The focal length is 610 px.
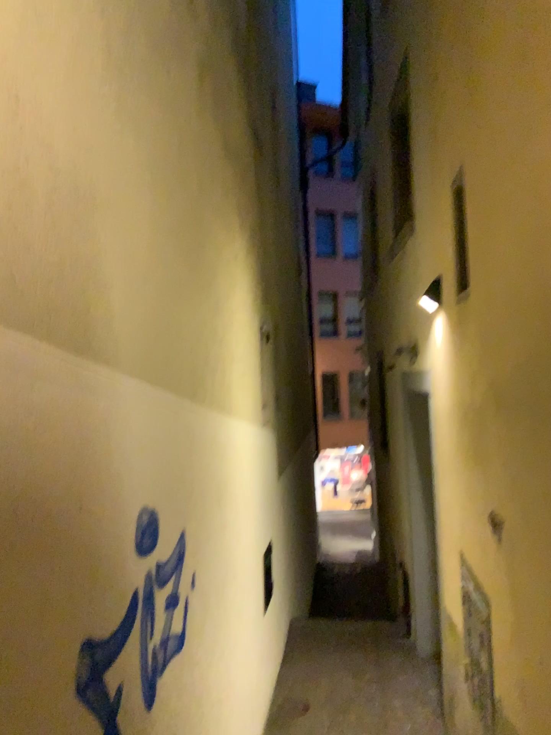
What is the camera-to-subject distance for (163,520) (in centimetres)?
234

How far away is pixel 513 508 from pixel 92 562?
156 centimetres

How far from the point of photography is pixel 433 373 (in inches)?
169

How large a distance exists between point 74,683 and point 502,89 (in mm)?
2427

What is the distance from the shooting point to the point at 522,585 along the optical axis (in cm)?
227

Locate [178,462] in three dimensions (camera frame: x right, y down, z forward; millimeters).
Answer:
(-404, 431, 2572)

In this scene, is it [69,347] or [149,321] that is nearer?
[69,347]

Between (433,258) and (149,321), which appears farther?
(433,258)

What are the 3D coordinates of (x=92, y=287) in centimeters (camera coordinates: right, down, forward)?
(-51, -20, 171)

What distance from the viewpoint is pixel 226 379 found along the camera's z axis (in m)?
3.60

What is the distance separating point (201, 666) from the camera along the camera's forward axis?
2.89 meters

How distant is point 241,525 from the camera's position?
4023 mm

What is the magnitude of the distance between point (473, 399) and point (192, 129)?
1.97 meters

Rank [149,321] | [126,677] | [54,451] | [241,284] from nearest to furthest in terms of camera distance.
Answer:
[54,451]
[126,677]
[149,321]
[241,284]

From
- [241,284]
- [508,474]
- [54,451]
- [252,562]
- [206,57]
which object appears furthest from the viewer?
[252,562]

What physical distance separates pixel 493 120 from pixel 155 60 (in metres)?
1.37

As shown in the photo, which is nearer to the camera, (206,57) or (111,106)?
(111,106)

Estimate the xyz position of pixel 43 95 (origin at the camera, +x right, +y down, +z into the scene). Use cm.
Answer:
(-56, -64, 149)

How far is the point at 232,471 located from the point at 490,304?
6.09ft

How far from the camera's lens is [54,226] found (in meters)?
1.51

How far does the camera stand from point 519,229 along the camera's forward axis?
7.04 ft

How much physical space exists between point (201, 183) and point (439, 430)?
1967 mm

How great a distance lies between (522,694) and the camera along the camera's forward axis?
2199mm
